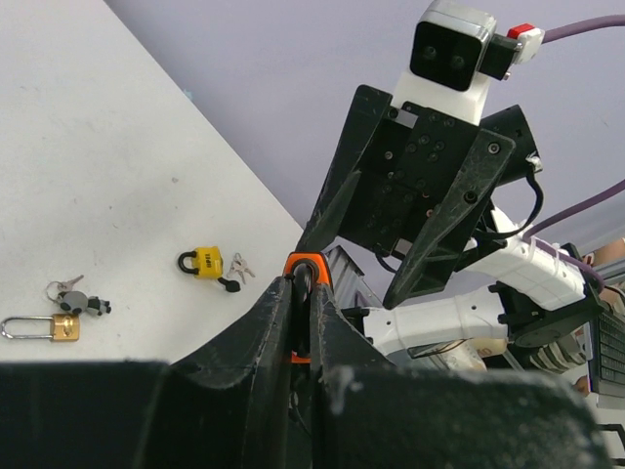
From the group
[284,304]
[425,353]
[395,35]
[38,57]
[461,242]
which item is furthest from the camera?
[425,353]

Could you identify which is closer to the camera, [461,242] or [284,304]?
[284,304]

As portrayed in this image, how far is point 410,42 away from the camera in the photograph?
2.308 ft

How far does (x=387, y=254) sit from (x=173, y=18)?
2.399ft

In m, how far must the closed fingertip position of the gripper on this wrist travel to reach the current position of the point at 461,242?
0.14

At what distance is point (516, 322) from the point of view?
0.55 m

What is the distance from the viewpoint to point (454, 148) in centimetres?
25.7

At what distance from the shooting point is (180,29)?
2.637ft

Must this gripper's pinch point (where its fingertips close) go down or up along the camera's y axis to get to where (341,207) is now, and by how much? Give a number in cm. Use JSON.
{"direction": "up", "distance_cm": 3.4}

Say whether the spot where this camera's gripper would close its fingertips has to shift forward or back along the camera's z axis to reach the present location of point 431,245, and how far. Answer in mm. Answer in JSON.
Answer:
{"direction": "forward", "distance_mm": 76}

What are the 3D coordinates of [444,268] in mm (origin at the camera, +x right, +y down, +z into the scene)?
(82, 21, 261)

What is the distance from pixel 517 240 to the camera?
0.44 meters

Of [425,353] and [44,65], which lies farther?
[425,353]

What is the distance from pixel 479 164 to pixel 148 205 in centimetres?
51.9

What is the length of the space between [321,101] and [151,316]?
48.7cm

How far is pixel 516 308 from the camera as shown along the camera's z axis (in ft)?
1.81

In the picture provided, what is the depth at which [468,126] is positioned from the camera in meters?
0.25

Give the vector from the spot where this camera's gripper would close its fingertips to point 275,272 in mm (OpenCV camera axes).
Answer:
(-63, 50, 619)

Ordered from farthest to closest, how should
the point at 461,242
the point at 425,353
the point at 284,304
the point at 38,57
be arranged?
the point at 425,353
the point at 38,57
the point at 461,242
the point at 284,304

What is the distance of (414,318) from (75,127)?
1.828ft

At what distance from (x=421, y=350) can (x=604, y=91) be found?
620 millimetres

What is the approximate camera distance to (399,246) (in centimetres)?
28.1

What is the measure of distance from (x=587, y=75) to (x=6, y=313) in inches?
34.02

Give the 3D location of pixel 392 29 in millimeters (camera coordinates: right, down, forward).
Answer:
(132, -339, 701)

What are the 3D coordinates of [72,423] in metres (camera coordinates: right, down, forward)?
(-0.018, 0.014, 0.031)

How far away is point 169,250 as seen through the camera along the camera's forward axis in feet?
2.04

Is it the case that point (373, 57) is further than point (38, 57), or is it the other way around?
point (373, 57)
